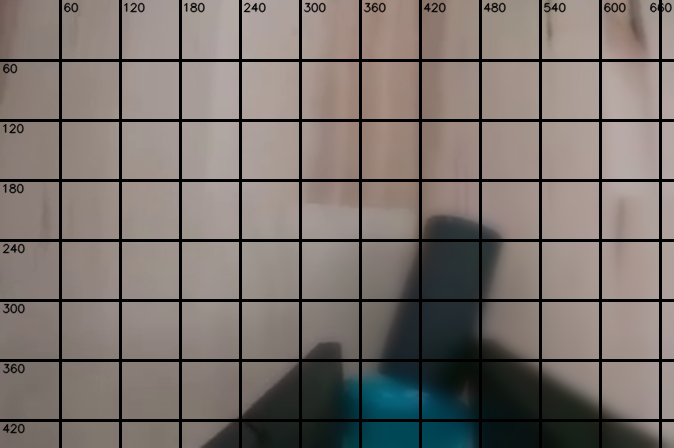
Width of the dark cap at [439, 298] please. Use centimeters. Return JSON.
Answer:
{"result_cm": 1.4}
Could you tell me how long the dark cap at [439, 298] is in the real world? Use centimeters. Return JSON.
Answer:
{"result_cm": 2.8}
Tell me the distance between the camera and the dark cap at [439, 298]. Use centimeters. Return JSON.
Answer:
{"result_cm": 9.7}
